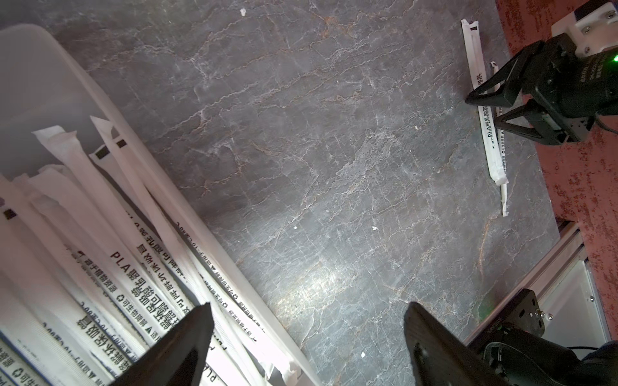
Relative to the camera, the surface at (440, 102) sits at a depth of 307 millimetres.
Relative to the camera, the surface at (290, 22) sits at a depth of 230 millimetres.
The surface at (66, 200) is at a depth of 148 millimetres.
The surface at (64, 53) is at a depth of 159 millimetres.
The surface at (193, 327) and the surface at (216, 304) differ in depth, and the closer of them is the surface at (193, 327).
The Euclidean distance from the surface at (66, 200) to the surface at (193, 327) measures 146 millimetres.
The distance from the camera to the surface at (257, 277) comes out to 198 millimetres.
